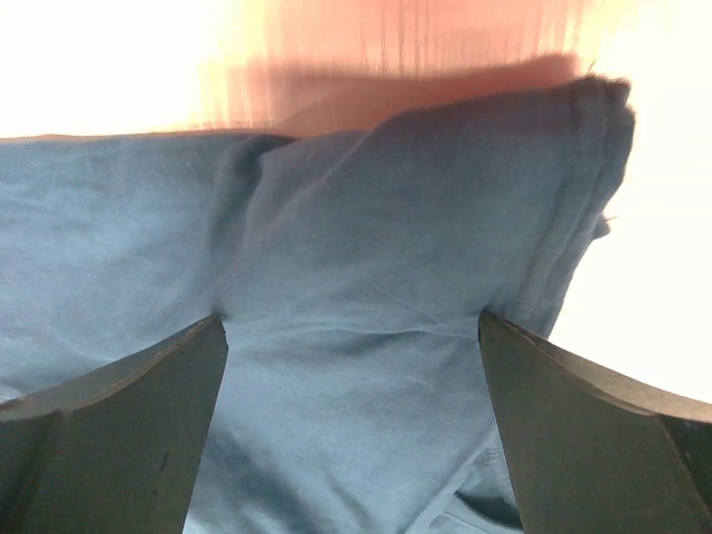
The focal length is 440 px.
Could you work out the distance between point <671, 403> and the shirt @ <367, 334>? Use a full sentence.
The direct distance between point <671, 403> and the shirt @ <367, 334> works out to 99 mm.

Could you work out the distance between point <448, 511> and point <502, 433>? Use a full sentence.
The direct distance between point <448, 511> and point <502, 433> works out to 94 mm.

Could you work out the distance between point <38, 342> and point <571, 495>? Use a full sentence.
The direct distance between point <38, 342> and point <571, 495> works out to 230 mm.

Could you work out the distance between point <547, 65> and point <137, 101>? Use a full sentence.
The direct distance between point <547, 65> and point <137, 101> works out to 132 mm.

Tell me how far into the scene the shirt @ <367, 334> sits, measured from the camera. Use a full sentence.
The picture puts the shirt @ <367, 334> at a depth of 159 mm.

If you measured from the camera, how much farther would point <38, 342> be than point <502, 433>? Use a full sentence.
With point <502, 433> set to zero depth, point <38, 342> sits at 78 mm.

